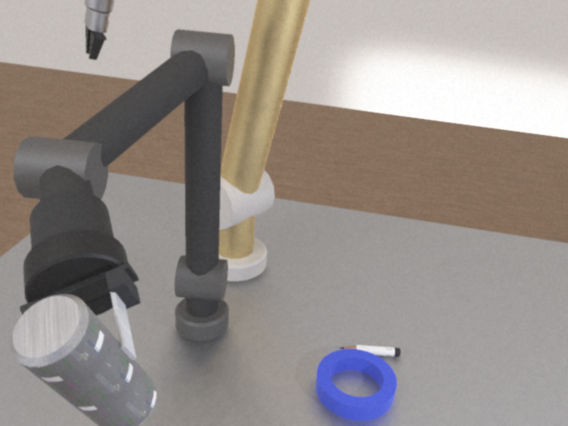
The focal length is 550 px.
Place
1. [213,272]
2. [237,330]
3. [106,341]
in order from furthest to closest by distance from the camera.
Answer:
[237,330], [213,272], [106,341]

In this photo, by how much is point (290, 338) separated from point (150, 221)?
0.452 metres

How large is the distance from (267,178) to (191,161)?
25.6 cm

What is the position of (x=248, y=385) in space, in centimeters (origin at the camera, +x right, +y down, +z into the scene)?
(-5.1, 24.3, 78.3)

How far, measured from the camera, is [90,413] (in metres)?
0.413

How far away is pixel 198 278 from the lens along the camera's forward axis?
0.816m

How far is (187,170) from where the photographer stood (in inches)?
29.66

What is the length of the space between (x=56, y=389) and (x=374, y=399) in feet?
1.555

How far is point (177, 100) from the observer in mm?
649

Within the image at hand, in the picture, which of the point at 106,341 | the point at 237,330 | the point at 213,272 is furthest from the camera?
the point at 237,330

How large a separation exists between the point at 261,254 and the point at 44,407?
1.429 ft

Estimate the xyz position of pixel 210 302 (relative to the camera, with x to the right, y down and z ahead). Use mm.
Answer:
(-113, 136, 845)

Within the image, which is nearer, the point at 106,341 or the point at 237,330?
the point at 106,341

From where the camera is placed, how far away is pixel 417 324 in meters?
0.925

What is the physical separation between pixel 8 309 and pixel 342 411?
552 mm

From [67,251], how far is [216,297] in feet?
1.316

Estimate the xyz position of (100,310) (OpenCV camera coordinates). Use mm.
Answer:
(-162, 86, 493)

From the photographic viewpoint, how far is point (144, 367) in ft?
2.630

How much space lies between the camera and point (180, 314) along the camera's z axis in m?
0.857

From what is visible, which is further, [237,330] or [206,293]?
[237,330]

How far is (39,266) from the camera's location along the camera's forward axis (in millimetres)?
438

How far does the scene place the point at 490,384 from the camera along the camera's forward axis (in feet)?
2.670
